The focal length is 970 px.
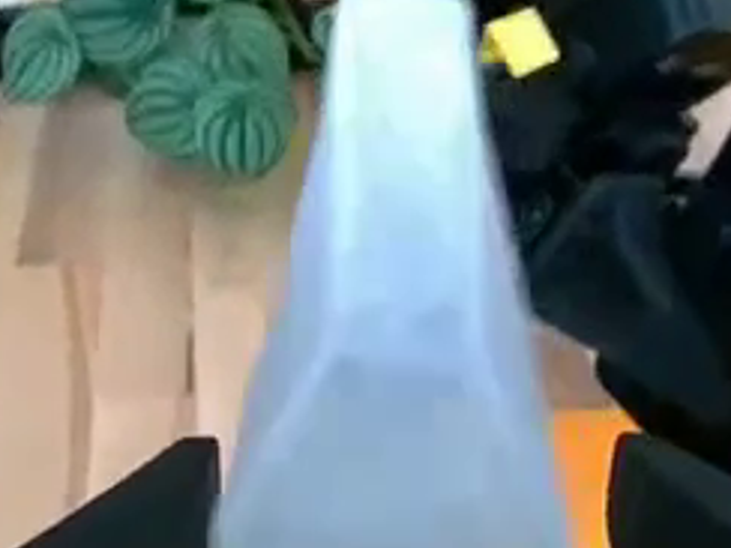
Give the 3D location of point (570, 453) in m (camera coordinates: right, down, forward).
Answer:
(0.085, 0.075, 0.402)

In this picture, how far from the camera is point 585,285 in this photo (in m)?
0.313

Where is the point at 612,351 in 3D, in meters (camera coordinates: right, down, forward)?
(0.079, 0.025, 0.314)

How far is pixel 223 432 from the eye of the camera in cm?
40.4

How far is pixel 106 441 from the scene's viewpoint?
398 millimetres

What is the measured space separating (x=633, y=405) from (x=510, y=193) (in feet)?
0.276

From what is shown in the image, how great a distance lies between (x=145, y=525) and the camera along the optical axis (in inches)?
3.11

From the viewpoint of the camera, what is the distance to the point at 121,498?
8.6cm

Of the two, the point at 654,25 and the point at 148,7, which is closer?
the point at 654,25

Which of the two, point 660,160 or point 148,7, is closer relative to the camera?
point 660,160

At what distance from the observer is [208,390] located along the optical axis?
42.5 centimetres

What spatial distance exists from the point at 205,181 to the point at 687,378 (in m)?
0.333

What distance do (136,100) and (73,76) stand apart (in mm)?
42

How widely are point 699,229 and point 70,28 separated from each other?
1.254 ft

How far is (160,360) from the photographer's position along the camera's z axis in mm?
438

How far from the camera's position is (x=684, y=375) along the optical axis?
11.79 inches

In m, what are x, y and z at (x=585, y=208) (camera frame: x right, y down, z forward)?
(0.068, -0.020, 0.304)

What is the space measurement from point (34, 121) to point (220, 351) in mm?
255

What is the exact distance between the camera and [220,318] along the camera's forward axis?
0.463 metres
